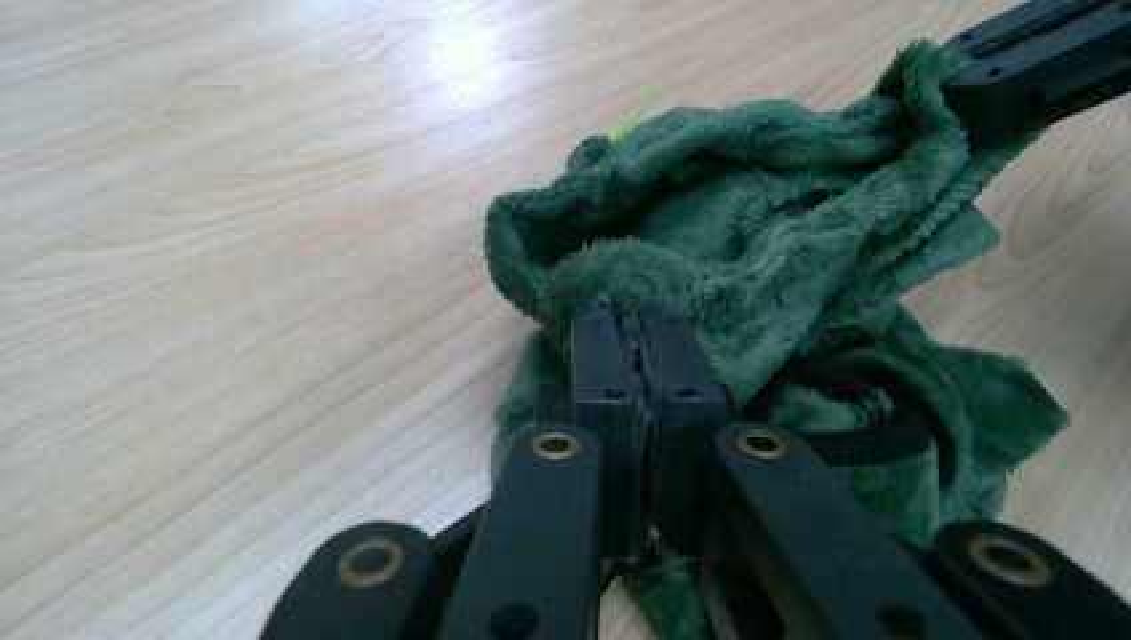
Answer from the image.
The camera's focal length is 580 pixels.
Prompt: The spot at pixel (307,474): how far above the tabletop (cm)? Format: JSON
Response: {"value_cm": 0.0}

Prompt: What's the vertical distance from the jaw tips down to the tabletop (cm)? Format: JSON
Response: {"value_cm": 8.4}

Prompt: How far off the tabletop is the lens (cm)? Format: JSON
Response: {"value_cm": 18.4}

